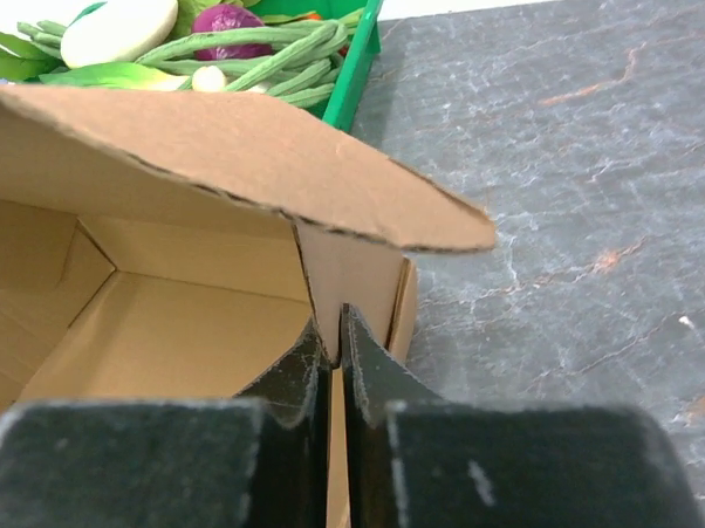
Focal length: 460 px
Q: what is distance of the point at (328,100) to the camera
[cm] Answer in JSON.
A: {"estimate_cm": 37.3}
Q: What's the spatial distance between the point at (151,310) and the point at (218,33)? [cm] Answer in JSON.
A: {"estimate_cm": 24.5}
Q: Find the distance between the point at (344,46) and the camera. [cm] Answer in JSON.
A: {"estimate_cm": 40.6}
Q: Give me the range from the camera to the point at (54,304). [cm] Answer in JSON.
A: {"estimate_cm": 32.4}
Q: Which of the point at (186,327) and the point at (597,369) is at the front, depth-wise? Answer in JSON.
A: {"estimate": "point at (597,369)"}
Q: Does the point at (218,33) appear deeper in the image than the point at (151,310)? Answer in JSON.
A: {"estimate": true}
